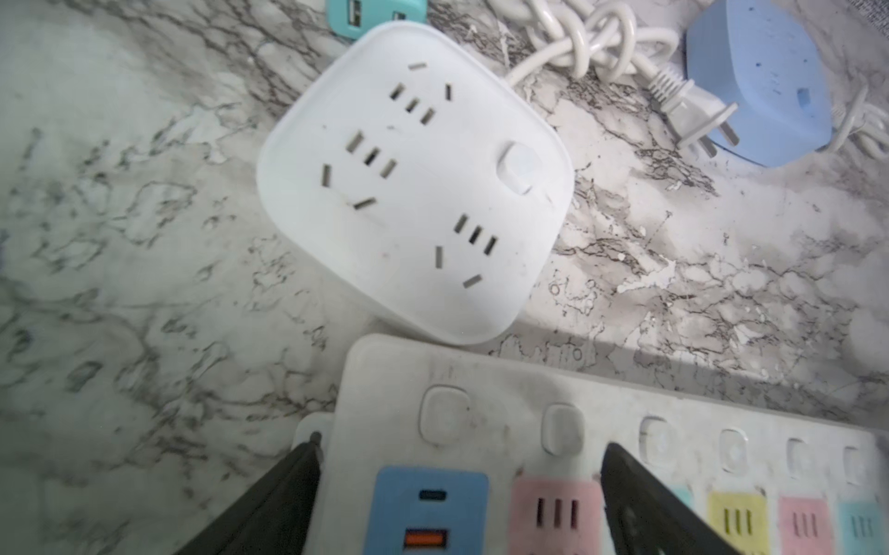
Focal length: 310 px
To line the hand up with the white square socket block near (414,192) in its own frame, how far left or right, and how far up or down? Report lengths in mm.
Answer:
The sideways and vertical offset from the gripper's axis to the white square socket block near (414,192) is 13 mm left and 67 mm up.
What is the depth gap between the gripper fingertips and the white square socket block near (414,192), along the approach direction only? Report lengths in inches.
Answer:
The white square socket block near (414,192) is 1.6 in ahead.
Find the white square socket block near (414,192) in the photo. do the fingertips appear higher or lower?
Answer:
In the photo, the fingertips appear lower than the white square socket block near (414,192).
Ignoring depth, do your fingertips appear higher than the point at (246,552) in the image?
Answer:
Yes.
